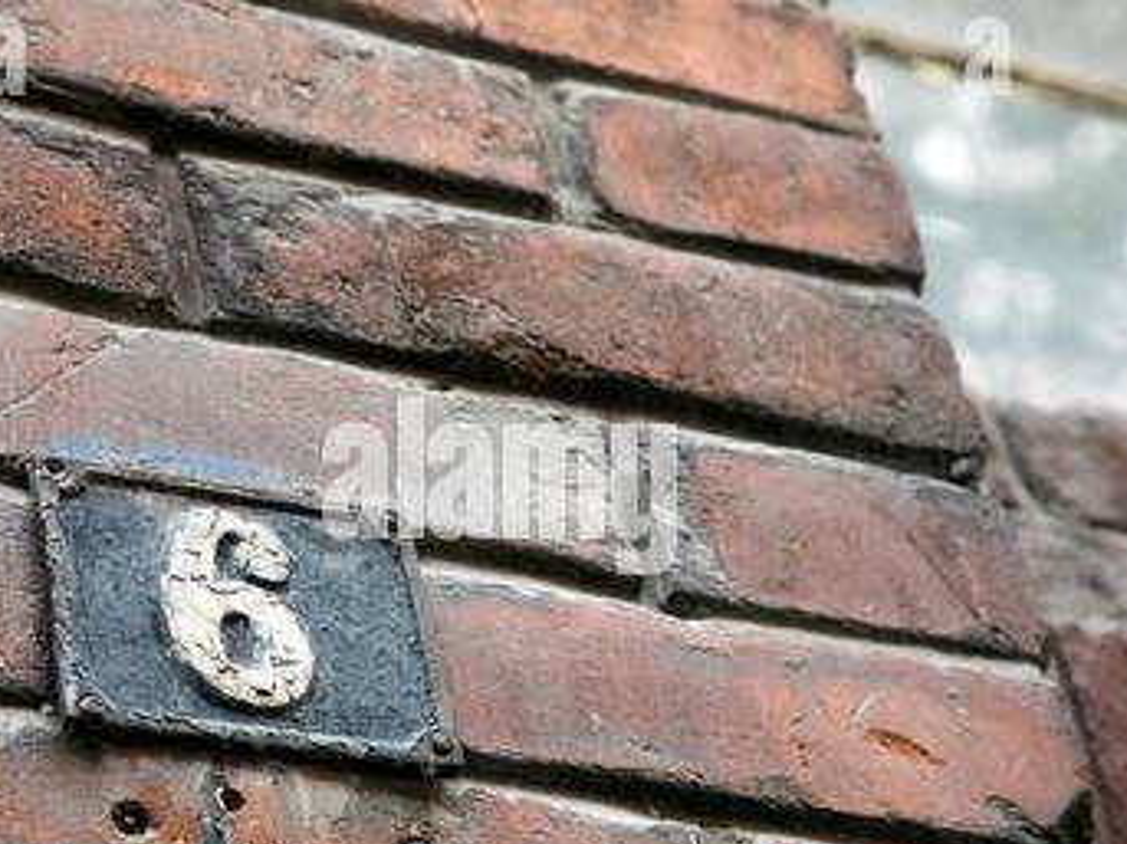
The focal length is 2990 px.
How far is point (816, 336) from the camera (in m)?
0.901
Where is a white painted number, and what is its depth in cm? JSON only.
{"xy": [234, 609], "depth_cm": 77.1}
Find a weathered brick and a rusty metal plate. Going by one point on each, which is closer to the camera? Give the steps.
Weathered brick: pixel (573, 307), depth ≈ 86.9 cm
Rusty metal plate: pixel (234, 612), depth ≈ 77.1 cm
Depths: 77.1 < 86.9
Answer: rusty metal plate
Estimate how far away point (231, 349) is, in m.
0.822
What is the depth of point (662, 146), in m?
0.917
